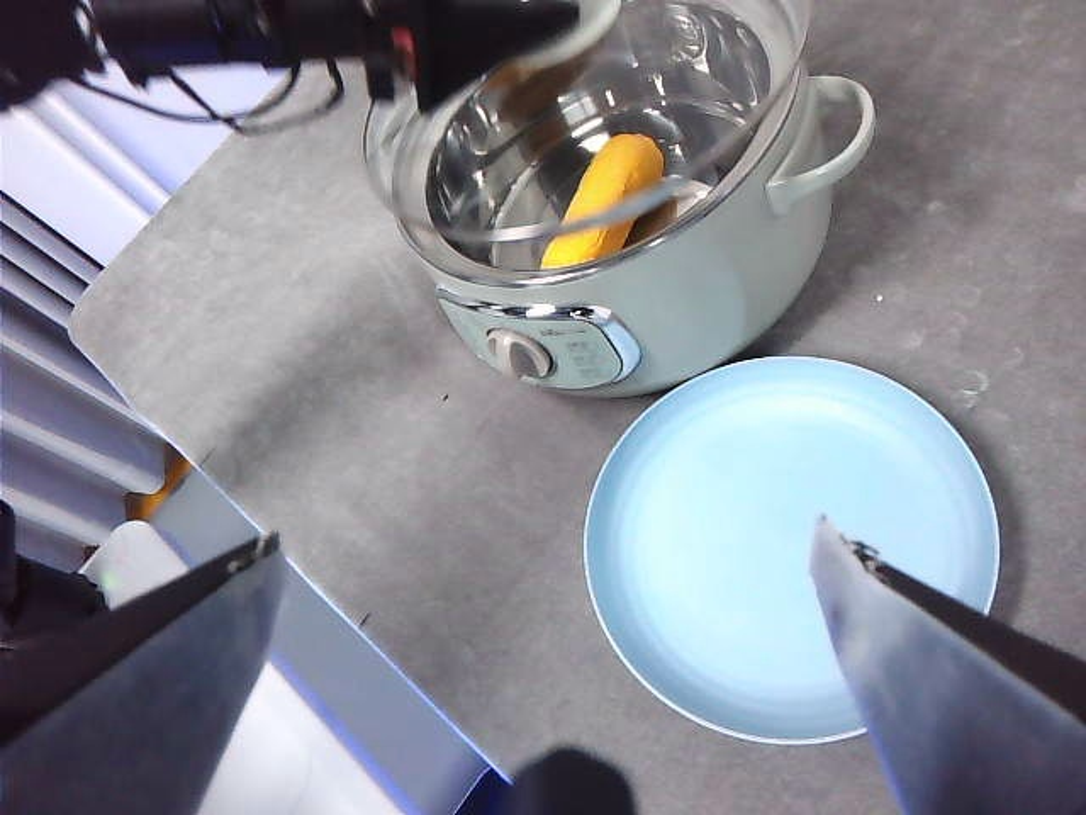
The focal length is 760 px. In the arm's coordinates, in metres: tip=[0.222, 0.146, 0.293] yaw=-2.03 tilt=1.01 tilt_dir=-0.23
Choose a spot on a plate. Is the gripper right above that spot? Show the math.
Plate: at (783, 528)
Going straight down, the gripper lands at: (754, 788)
Offset right in the picture ≈ 0.032 m
Offset up in the picture ≈ 0.120 m
Picture right, in the arm's axes = (cos(yaw), sin(yaw)) = (cos(-2.03), sin(-2.03)) = (-0.443, -0.896)
Picture up, in the arm's axes = (-sin(yaw), cos(yaw)) = (0.896, -0.443)
Move = offset right × picture right + offset up × picture up = 0.032 × (-0.443, -0.896) + 0.120 × (0.896, -0.443) = (0.093, -0.082) m
New position = tip + move = (0.222, 0.146) + (0.093, -0.082) = (0.315, 0.064) m
Length of the move = √(0.093² + (-0.082)²) = 0.124 m
Lined up (within 0.02 m)? 0.124 ≥ 0.02, so no
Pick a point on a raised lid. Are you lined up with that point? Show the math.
Raised lid: at (713, 67)
Going straight down, the gripper lands at: (754, 788)
Offset right in the picture ≈ 0.041 m (measured parallel to the ground, though from here the point appears left of the landing spot)
Offset up in the picture ≈ 0.376 m
Picture right, in the arm's axes = (cos(yaw), sin(yaw)) = (cos(-2.03), sin(-2.03)) = (-0.443, -0.896)
Picture up, in the arm's axes = (-sin(yaw), cos(yaw)) = (0.896, -0.443)
Move = offset right × picture right + offset up × picture up = 0.041 × (-0.443, -0.896) + 0.376 × (0.896, -0.443) = (0.319, -0.203) m
New position = tip + move = (0.222, 0.146) + (0.319, -0.203) = (0.541, -0.057) m
Length of the move = √(0.319² + (-0.203)²) = 0.378 m
Lined up (within 0.02 m)? 0.378 ≥ 0.02, so no
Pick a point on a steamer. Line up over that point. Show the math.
Steamer: at (713, 289)
Going straight down, the gripper lands at: (754, 788)
Offset right in the picture ≈ 0.021 m (measured parallel to the ground, though from here the point appears left of the landing spot)
Offset up in the picture ≈ 0.217 m
Picture right, in the arm's axes = (cos(yaw), sin(yaw)) = (cos(-2.03), sin(-2.03)) = (-0.443, -0.896)
Picture up, in the arm's axes = (-sin(yaw), cos(yaw)) = (0.896, -0.443)
Move = offset right × picture right + offset up × picture up = 0.021 × (-0.443, -0.896) + 0.217 × (0.896, -0.443) = (0.185, -0.115) m
New position = tip + move = (0.222, 0.146) + (0.185, -0.115) = (0.407, 0.031) m
Length of the move = √(0.185² + (-0.115)²) = 0.218 m
Lined up before moving (within 0.02 m)? 0.218 ≥ 0.02, so no
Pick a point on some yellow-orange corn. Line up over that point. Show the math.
Yellow-orange corn: at (601, 196)
Going straight down, the gripper lands at: (754, 788)
Offset right in the picture ≈ -0.035 m
Offset up in the picture ≈ 0.304 m
Picture right, in the arm's axes = (cos(yaw), sin(yaw)) = (cos(-2.03), sin(-2.03)) = (-0.443, -0.896)
Picture up, in the arm's axes = (-sin(yaw), cos(yaw)) = (0.896, -0.443)
Move = offset right × picture right + offset up × picture up = -0.035 × (-0.443, -0.896) + 0.304 × (0.896, -0.443) = (0.288, -0.103) m
New position = tip + move = (0.222, 0.146) + (0.288, -0.103) = (0.510, 0.043) m
Length of the move = √(0.288² + (-0.103)²) = 0.306 m
Lined up before moving (within 0.02 m)? 0.306 ≥ 0.02, so no
